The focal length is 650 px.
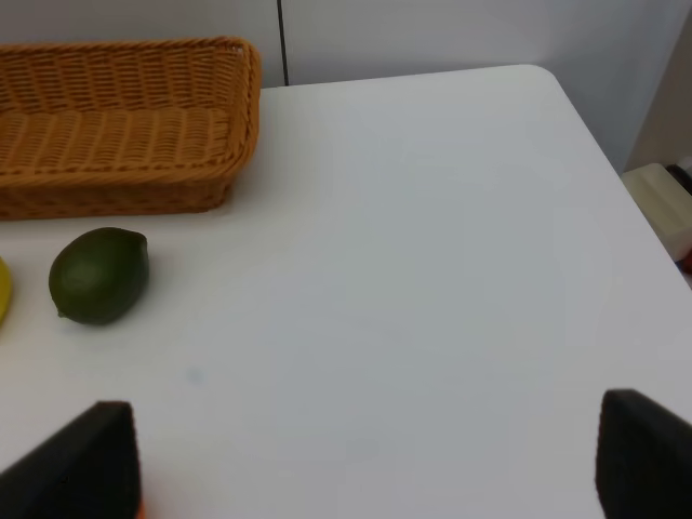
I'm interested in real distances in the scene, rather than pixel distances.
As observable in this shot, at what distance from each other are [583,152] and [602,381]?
0.246 meters

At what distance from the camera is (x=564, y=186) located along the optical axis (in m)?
0.561

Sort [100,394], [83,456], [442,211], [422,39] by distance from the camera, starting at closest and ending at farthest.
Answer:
[83,456]
[100,394]
[442,211]
[422,39]

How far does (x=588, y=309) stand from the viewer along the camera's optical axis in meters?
0.468

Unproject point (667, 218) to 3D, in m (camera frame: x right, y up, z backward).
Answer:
(0.524, 0.073, -1.066)

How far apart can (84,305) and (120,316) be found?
39mm

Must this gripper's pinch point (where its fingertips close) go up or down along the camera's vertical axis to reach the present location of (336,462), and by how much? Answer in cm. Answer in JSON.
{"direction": "down", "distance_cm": 8.9}

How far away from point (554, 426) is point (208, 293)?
258 millimetres

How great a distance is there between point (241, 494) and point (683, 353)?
30.3cm

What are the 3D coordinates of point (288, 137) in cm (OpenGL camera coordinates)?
(-5.3, 12.0, -62.0)

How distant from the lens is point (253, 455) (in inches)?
15.67

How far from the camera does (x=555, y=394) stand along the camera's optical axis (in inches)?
16.59

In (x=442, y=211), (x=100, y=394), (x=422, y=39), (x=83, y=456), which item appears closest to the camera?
(x=83, y=456)

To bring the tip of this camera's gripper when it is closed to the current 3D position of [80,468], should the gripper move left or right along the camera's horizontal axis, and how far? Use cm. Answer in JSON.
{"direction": "left", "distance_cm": 4.4}

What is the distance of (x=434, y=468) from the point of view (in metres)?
0.389

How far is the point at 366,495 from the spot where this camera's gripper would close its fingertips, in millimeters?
279

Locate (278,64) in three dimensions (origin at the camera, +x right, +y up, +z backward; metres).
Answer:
(-0.069, 0.211, -0.692)

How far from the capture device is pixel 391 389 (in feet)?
1.400

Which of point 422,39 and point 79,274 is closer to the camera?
point 79,274

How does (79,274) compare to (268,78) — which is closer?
(79,274)

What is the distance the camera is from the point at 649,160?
1014 mm

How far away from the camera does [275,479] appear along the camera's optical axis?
387 millimetres

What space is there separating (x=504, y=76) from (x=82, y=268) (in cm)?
46.4

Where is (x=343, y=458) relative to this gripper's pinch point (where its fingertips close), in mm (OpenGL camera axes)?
(-5, -87, -276)

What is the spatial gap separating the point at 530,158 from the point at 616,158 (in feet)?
0.911

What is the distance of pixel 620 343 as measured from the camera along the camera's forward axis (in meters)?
0.448
